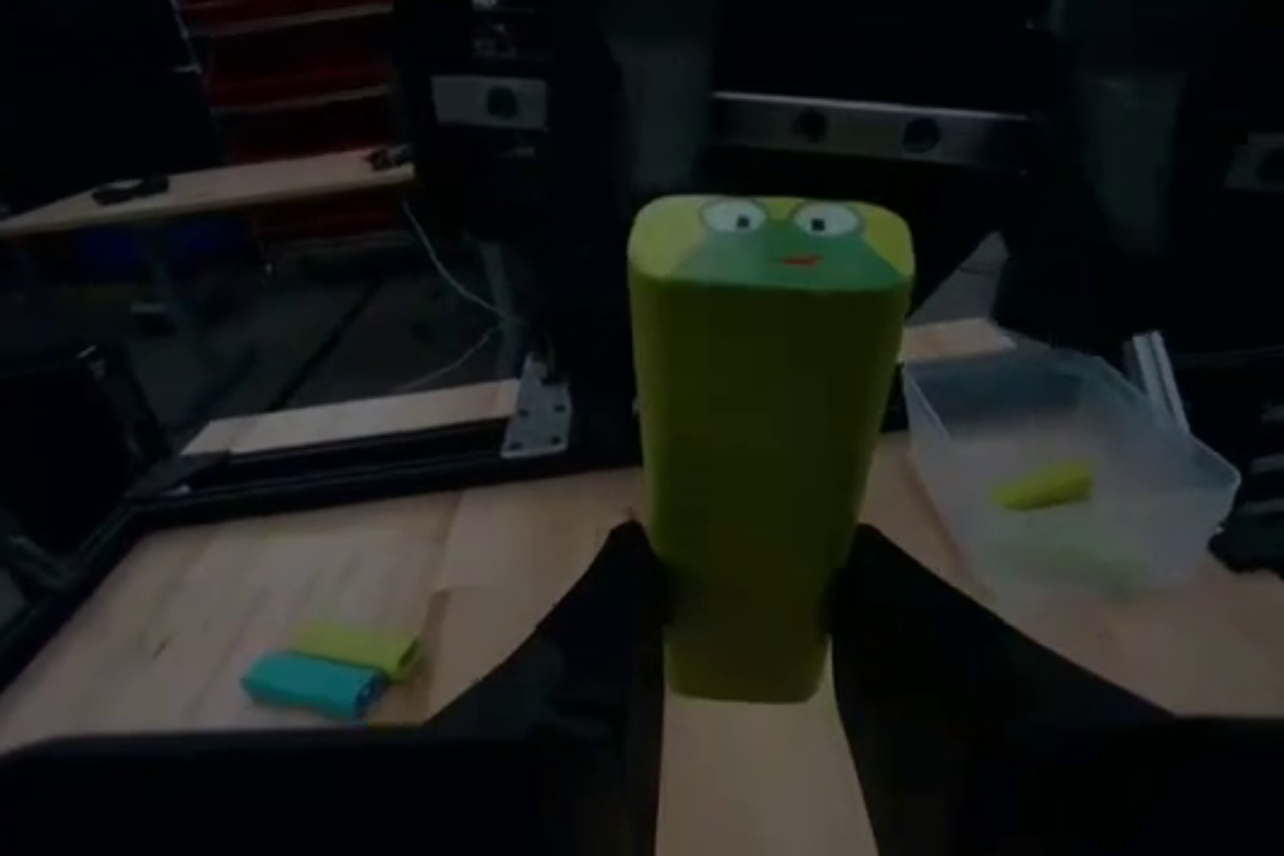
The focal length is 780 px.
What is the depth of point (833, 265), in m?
0.073
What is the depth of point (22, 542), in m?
0.517
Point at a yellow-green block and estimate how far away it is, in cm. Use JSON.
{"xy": [770, 277], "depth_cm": 7.2}
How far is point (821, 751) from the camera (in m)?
0.353
